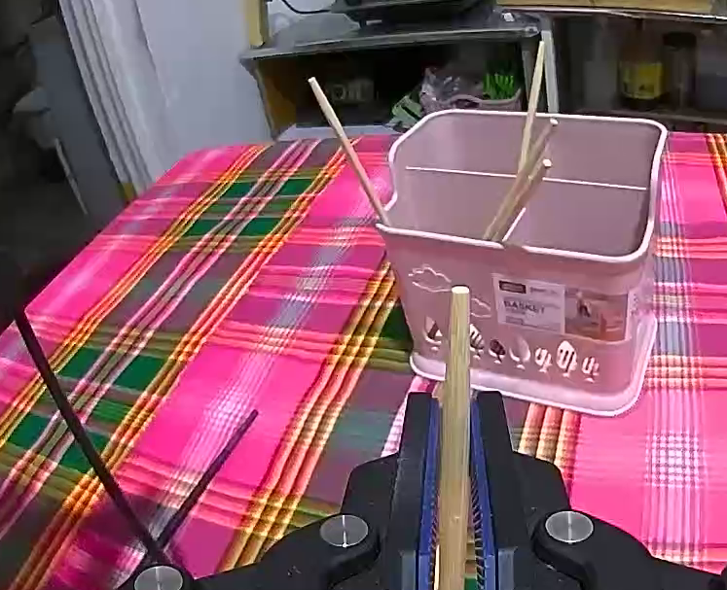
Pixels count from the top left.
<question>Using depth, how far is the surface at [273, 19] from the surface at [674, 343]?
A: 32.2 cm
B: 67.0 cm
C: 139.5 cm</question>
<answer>C</answer>
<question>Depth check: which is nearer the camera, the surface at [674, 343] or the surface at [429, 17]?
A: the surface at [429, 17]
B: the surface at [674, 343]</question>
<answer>B</answer>
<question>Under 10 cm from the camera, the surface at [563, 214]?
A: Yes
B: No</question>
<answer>B</answer>
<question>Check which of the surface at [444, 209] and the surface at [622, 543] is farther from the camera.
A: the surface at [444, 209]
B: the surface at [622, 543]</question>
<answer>A</answer>
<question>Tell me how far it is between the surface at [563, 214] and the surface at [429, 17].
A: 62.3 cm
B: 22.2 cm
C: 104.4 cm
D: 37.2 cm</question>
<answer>C</answer>
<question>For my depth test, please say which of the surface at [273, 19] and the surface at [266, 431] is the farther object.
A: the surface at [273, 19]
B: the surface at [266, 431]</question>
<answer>A</answer>
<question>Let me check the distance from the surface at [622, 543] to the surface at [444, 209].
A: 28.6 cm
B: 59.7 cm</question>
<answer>A</answer>
